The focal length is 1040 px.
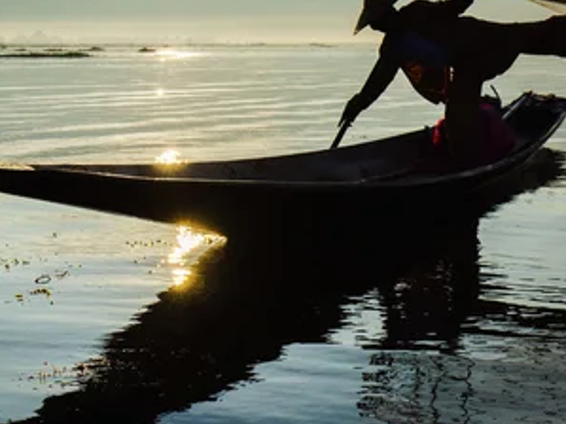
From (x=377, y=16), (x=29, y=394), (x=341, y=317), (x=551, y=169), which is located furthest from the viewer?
(x=551, y=169)

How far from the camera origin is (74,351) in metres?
8.86

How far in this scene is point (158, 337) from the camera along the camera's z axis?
927cm

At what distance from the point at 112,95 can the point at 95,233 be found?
35.6 m

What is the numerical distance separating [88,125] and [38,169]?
72.7 feet

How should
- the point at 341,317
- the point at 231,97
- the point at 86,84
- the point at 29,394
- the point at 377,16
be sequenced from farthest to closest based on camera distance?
the point at 86,84
the point at 231,97
the point at 377,16
the point at 341,317
the point at 29,394

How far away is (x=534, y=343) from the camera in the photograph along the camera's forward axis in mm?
8897

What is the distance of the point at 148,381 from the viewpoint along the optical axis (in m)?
7.96

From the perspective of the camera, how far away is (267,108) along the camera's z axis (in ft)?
129

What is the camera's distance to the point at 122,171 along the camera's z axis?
11375 millimetres

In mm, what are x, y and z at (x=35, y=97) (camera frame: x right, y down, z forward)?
(-10814, -5002, 45391)

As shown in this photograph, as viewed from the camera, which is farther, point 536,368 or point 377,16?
point 377,16

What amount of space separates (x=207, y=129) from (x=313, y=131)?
336cm

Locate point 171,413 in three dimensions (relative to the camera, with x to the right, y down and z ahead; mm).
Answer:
(-764, 1378, 7214)

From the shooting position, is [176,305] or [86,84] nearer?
[176,305]

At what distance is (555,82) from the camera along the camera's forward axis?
60.8 metres

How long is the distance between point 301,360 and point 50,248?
6067 mm

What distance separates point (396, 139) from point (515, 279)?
16.8 ft

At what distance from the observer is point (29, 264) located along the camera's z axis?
12.6m

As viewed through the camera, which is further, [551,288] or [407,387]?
[551,288]

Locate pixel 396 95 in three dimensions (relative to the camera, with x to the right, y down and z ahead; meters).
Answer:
(5.86, -6.01, 53.35)

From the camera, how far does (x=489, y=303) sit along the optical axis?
10.4 metres

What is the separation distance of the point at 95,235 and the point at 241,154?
9.09 m
